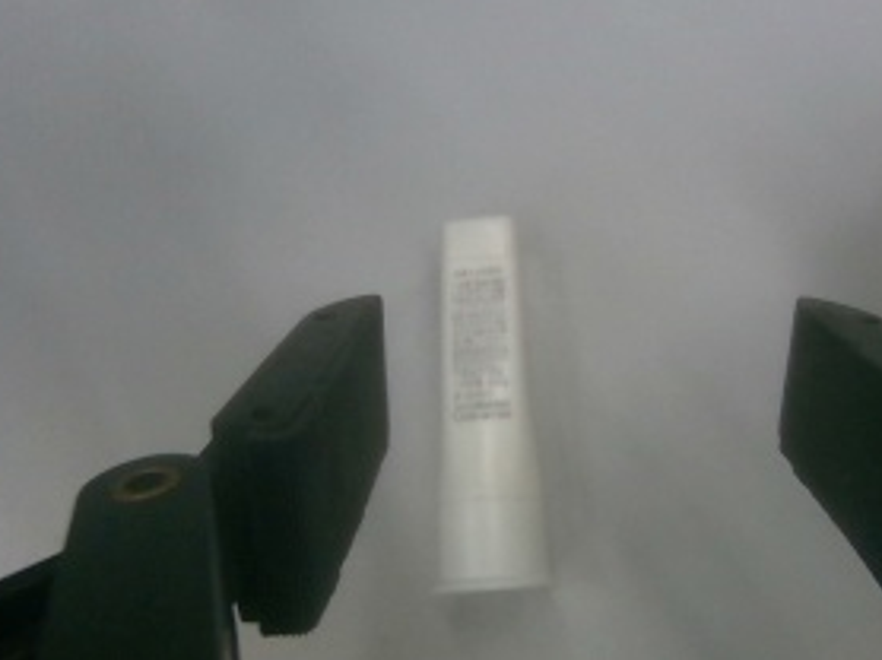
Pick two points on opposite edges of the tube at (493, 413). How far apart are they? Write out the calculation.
Actual size ≈ 8.6 cm
Opposite edges: (493, 217), (493, 588)
Size in the image = 588 - 217 = 371 px
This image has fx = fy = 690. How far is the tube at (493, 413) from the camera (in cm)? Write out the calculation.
Distance = focal length × actual size / size in the image = 690 × 8.6 / 371 = 16.0 cm
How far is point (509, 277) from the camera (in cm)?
16.6
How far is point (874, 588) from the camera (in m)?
0.152
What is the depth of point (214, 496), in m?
0.068
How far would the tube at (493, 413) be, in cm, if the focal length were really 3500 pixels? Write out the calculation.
Distance = focal length × actual size / size in the image = 3500 × 8.6 / 371 = 81.1 cm
